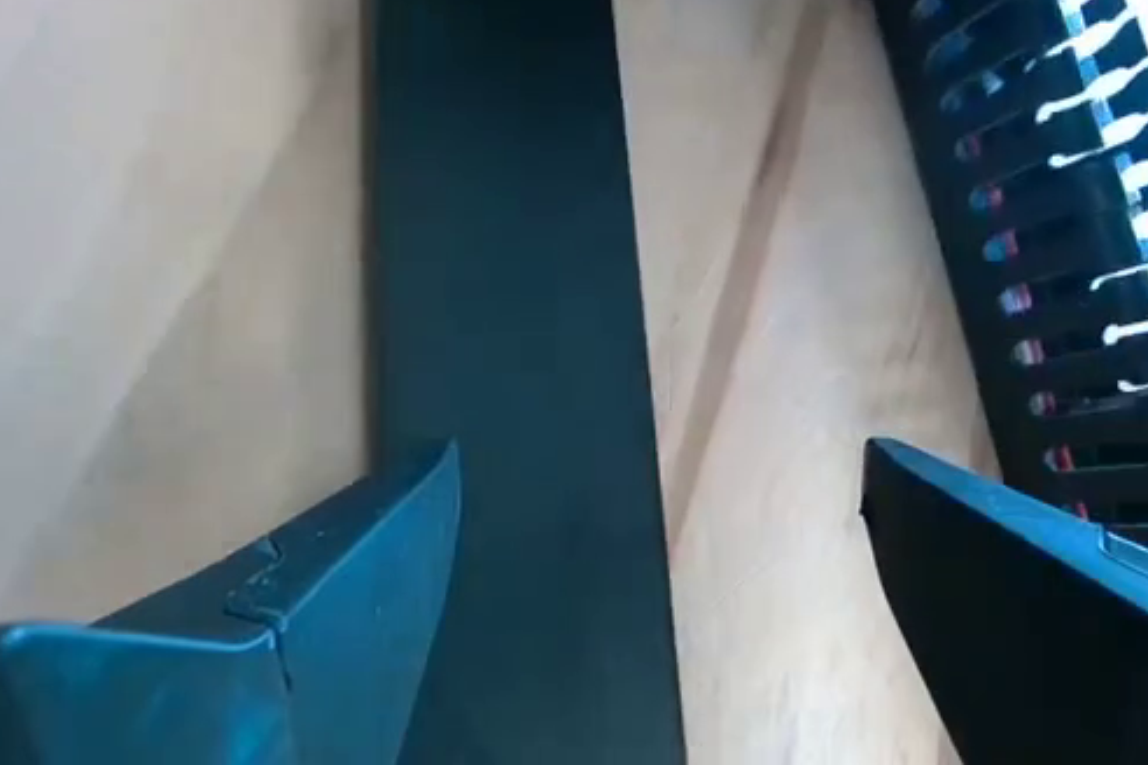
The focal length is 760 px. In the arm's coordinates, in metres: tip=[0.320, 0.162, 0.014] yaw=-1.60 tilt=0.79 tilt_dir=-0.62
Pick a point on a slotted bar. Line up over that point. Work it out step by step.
Slotted bar: pixel (1062, 229)
Spot straight below the gripper: (577, 490)
Error right in the image: about 0.127 m
Error up in the image: about 0.070 m
Image right, in the arm's axes = (cos(yaw), sin(yaw)) = (cos(-1.60), sin(-1.60)) = (-0.029, -1.000)
Image up, in the arm's axes = (-sin(yaw), cos(yaw)) = (1.000, -0.029)
Move = error right * image right + error up * image up = 0.127 * (-0.029, -1.000) + 0.070 * (1.000, -0.029) = (0.066, -0.129) m
New position = tip + move = (0.320, 0.162) + (0.066, -0.129) = (0.386, 0.033) m
Distance to move = sqrt(0.066^2 + (-0.129)^2) = 0.145 m
Lined up before moving (within 0.02 m)? 0.145 >= 0.02, so no
